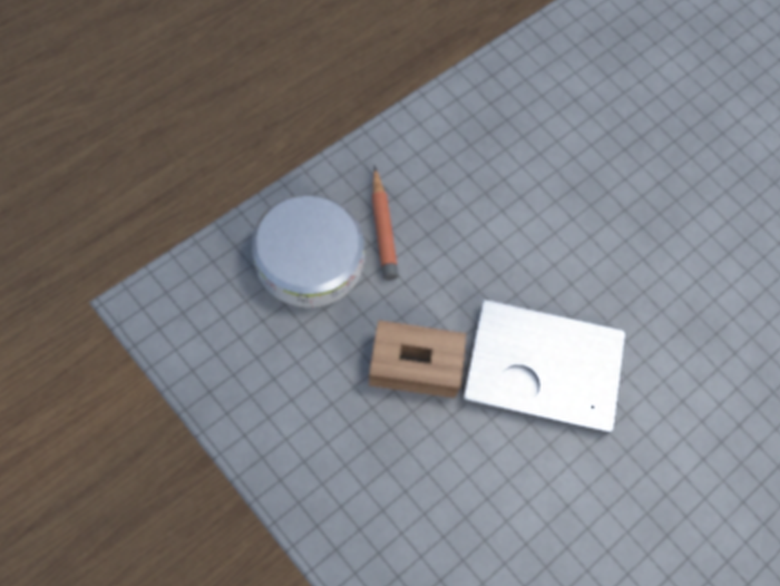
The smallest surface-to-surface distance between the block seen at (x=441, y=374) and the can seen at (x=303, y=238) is 4 centimeters.
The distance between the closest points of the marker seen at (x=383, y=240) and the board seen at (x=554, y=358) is 7 centimeters.
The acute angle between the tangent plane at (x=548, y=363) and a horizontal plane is 0 deg.
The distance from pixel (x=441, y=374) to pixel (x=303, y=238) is 15 centimeters.
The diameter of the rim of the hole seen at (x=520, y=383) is 3 centimeters.
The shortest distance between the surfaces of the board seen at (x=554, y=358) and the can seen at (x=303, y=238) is 10 centimeters.
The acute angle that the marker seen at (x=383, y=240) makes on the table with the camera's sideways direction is 83 deg.
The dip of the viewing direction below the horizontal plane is 66 deg.
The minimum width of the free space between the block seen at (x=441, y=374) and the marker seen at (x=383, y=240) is 4 centimeters.
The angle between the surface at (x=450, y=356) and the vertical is 90 deg.
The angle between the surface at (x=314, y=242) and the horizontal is 0 deg.
